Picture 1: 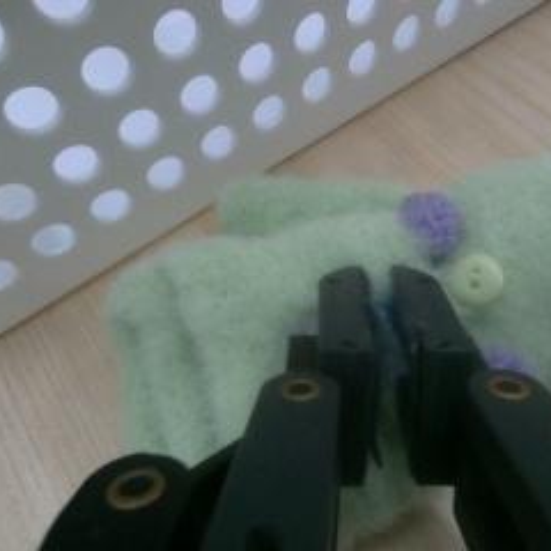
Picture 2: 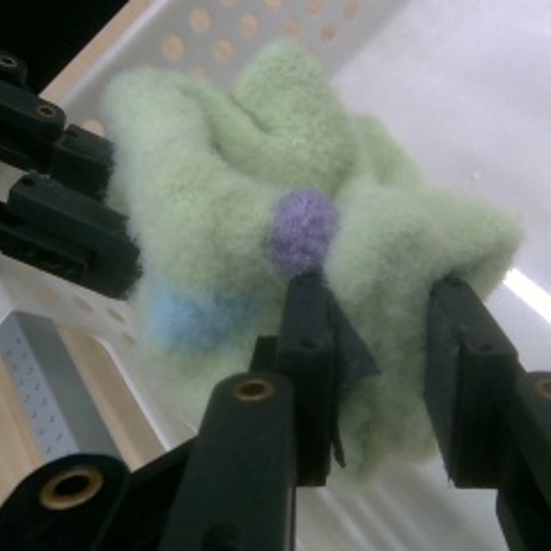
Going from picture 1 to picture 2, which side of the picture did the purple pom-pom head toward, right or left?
left

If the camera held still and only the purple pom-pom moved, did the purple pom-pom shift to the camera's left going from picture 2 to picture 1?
no

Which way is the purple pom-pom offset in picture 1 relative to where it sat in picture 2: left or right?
right

